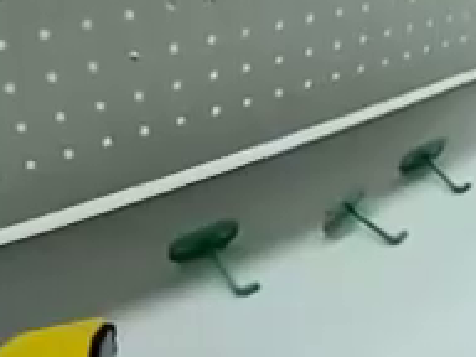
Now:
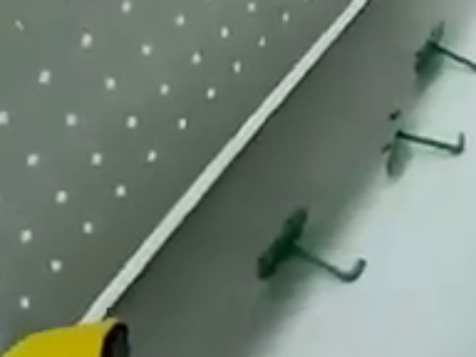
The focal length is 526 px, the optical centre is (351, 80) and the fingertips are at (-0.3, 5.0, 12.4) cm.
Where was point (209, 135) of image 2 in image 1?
[200, 143]
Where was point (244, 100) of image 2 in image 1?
[242, 132]
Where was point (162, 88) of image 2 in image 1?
[175, 85]
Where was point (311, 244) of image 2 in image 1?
[225, 255]
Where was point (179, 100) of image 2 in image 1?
[186, 103]
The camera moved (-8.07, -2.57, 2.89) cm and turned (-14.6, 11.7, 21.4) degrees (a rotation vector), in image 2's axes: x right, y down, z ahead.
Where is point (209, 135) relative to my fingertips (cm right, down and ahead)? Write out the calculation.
Match in image 1: (200, 143)
Lens distortion: small
With the camera's turn undone = (200, 143) rotated by (14.6, -11.7, -21.4) degrees = (91, 86)
Shift in x = 91 − 209 = -118 px
Pixels from centre = 91 − 351 = -260 px
Depth = (focal length × move right − pixels from centre × move ahead) / shift = (526 × (-8.07) − (-260) × 2.89) / (-118) = (-4244.82 − (-751.4)) / (-118) = -3493.42 / (-118) = 29.6 cm
Right of the camera ≈ -8.2 cm
Down from the camera ≈ 3.2 cm
From the fingertips = (right, down, depth) − fingertips = (-8.2, 3.2, 29.6) − (-0.3, 5.0, 12.4) = (-7.9, -1.8, 17.2) cm
Between the fingers? no
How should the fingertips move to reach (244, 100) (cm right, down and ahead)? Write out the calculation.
Match in image 1: (242, 132)
Lens distortion: small
With the camera's turn undone = (242, 132) rotated by (14.6, -11.7, -21.4) degrees = (129, 58)
Shift in x = 129 − 244 = -115 px
Pixels from centre = 129 − 351 = -222 px
Depth = (focal length × move right − pixels from centre × move ahead) / shift = (526 × (-8.07) − (-222) × 2.89) / (-115) = (-4244.82 − (-641.58)) / (-115) = -3603.24 / (-115) = 31.3 cm
Right of the camera = (x − centre x) × depth / focal length = (244 − 351) × 31.3 / 526 = -6.4 cm
Down from the camera = (y − centre y) × depth / focal length = (100 − 80) × 31.3 / 526 = 1.2 cm
From the fingertips = (right, down, depth) − fingertips = (-6.4, 1.2, 31.3) − (-0.3, 5.0, 12.4) = (-6.1, -3.8, 18.9) cm
Between the fingers? no
